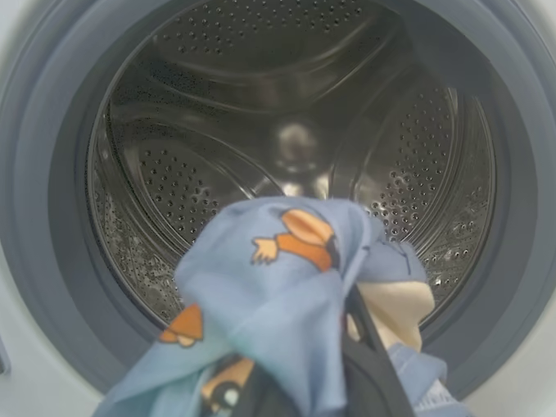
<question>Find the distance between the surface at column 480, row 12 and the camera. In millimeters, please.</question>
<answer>Roughly 188 mm.</answer>
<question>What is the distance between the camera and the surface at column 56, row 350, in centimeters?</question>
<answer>Depth: 25.9 cm.</answer>
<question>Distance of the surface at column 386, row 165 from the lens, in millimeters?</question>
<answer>The camera is 575 mm from the surface at column 386, row 165.</answer>
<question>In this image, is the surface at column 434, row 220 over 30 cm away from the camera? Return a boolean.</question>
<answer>True</answer>
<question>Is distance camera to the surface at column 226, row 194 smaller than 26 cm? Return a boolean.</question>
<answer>False</answer>
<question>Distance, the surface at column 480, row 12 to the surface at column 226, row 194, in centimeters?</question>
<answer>Approximately 44.2 cm.</answer>
